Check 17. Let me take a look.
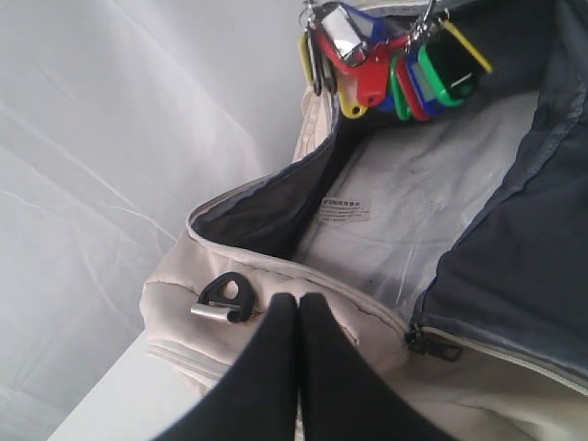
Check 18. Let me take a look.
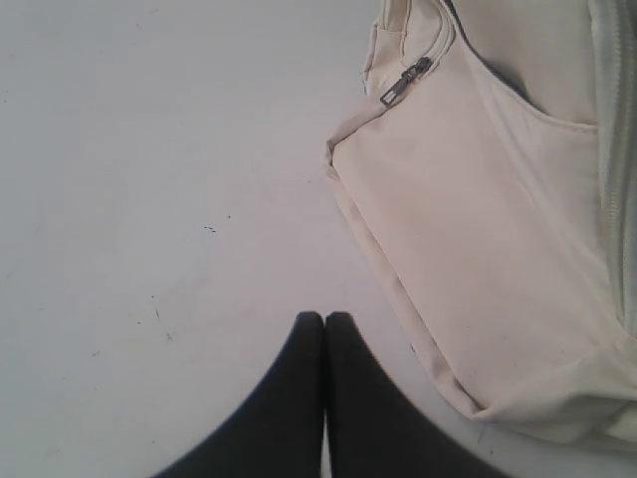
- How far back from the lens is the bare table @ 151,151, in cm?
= 37.2
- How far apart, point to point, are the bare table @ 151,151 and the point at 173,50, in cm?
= 16.9
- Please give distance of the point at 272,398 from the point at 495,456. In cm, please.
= 18.5
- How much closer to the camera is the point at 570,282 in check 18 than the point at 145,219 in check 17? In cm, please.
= 56.8
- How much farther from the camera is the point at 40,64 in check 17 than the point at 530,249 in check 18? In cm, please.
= 42.0
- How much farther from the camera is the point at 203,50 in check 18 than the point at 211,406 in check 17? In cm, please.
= 42.6
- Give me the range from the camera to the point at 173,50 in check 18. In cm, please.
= 49.4
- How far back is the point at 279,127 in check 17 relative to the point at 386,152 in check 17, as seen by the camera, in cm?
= 36.7
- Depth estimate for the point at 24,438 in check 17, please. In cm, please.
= 75.3
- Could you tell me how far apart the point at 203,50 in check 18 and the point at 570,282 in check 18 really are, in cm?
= 41.6
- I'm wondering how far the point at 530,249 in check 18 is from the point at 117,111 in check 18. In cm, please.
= 33.7
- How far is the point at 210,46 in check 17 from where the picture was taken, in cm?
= 75.5
